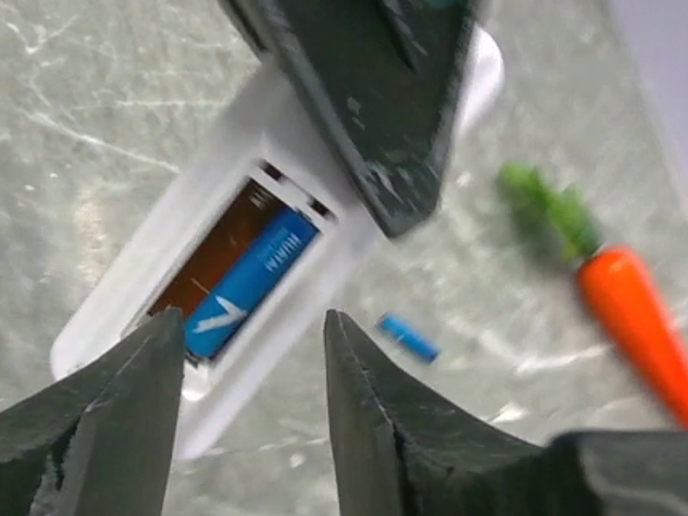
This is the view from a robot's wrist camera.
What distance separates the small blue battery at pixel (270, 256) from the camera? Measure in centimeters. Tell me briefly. Approximately 14.9 cm.
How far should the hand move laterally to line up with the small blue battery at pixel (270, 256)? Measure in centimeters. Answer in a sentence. It comes to 0.4 cm right.
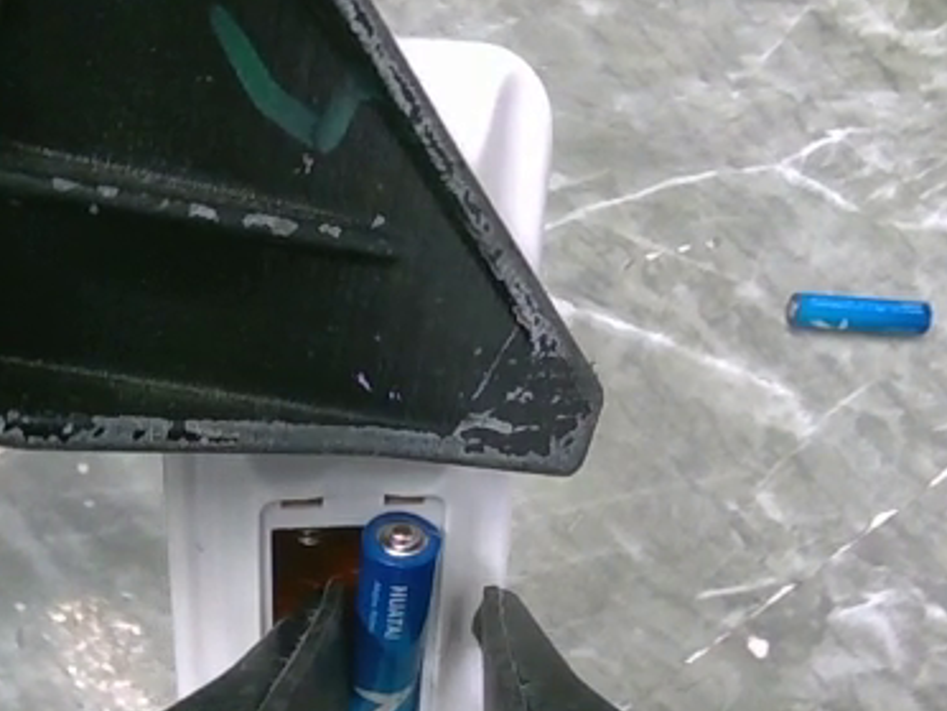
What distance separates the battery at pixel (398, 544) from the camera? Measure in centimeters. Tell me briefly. Approximately 13.1 cm.
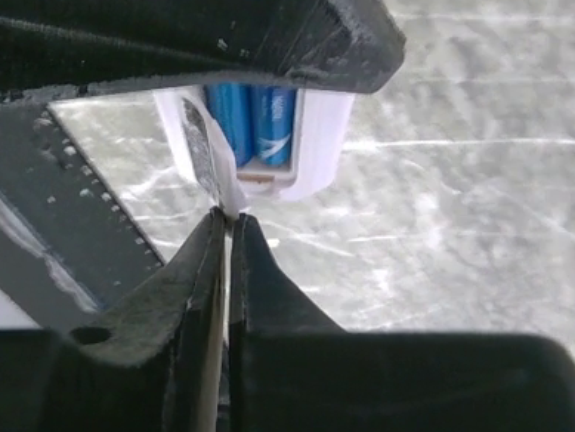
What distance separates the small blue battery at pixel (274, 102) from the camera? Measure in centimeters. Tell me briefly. Approximately 12.5 cm.
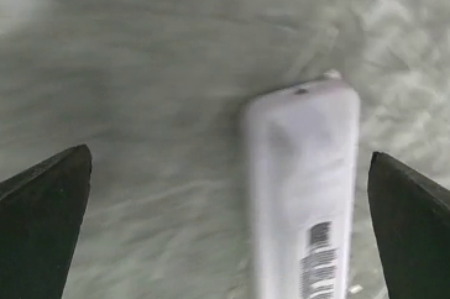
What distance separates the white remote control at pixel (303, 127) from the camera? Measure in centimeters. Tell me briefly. Approximately 18.5 cm.
